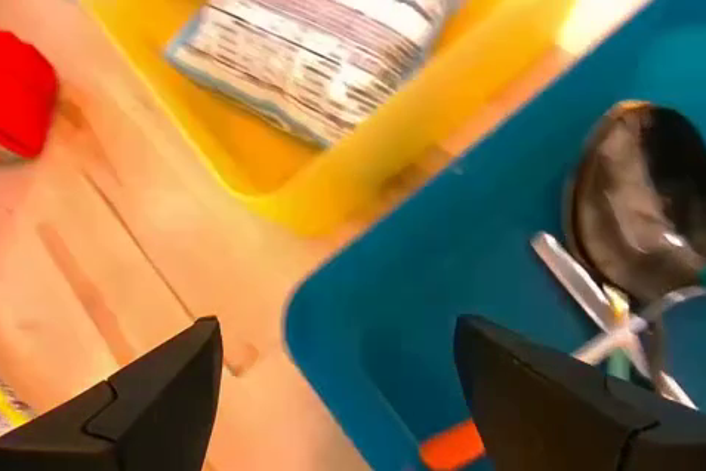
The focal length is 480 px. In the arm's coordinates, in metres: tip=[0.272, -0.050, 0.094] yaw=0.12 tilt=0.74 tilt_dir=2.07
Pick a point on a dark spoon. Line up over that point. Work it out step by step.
Dark spoon: pixel (640, 184)
Spot straight below the gripper: (407, 377)
Gap right in the image ≈ 0.091 m
Gap up in the image ≈ 0.063 m
Image right, in the arm's axes = (cos(yaw), sin(yaw)) = (cos(0.12), sin(0.12)) = (0.993, 0.120)
Image up, in the arm's axes = (-sin(yaw), cos(yaw)) = (-0.120, 0.993)
Move = gap right × image right + gap up × image up = 0.091 × (0.993, 0.120) + 0.063 × (-0.120, 0.993) = (0.083, 0.073) m
Target = tip + move = (0.272, -0.050) + (0.083, 0.073) = (0.355, 0.023) m
Length of the move = √(0.083² + 0.073²) = 0.111 m
Lined up before the move (within 0.02 m)? 0.111 ≥ 0.02, so no
